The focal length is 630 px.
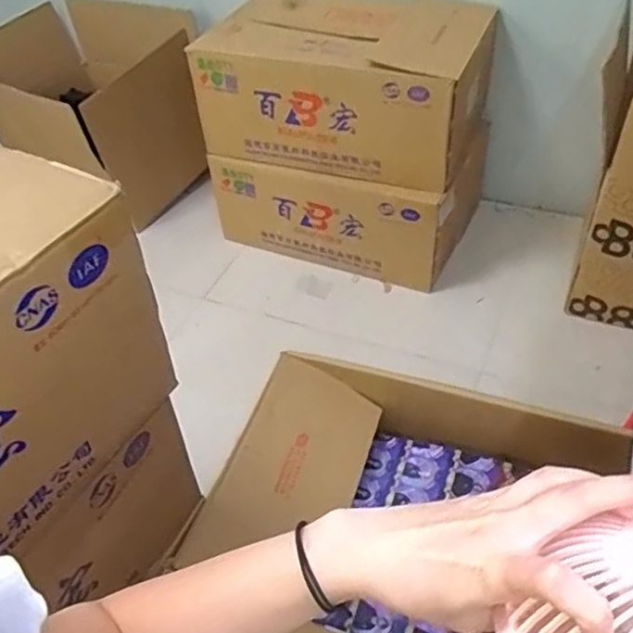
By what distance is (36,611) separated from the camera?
267 mm

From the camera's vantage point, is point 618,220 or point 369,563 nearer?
point 369,563

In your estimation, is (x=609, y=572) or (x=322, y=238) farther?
(x=322, y=238)

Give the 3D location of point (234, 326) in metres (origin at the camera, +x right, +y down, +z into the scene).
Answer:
(-0.220, 0.027, 1.685)

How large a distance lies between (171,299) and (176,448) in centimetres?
81.3

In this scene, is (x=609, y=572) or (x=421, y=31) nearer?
(x=609, y=572)

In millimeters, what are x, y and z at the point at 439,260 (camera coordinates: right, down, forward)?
(321, -145, 1632)

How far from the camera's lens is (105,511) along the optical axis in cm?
76.5

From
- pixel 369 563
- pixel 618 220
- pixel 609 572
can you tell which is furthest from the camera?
pixel 618 220

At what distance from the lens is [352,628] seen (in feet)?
3.17

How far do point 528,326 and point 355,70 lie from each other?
74.6 cm

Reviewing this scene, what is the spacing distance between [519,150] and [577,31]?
353 millimetres

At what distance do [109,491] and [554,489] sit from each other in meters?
0.58

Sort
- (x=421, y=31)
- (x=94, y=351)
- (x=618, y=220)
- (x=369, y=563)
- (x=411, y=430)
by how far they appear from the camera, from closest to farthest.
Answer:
(x=369, y=563)
(x=94, y=351)
(x=411, y=430)
(x=618, y=220)
(x=421, y=31)

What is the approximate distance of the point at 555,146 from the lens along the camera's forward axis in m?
1.84

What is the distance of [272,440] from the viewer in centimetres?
108.8

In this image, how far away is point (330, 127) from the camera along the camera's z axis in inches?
60.57

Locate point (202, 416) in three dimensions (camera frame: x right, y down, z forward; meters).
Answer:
(-0.320, 0.281, 1.774)

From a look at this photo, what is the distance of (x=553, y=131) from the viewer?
1.80 metres

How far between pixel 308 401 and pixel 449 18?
979mm

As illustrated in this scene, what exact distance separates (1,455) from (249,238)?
4.297ft

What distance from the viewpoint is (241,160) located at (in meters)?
1.71

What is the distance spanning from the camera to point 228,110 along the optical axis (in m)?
1.61
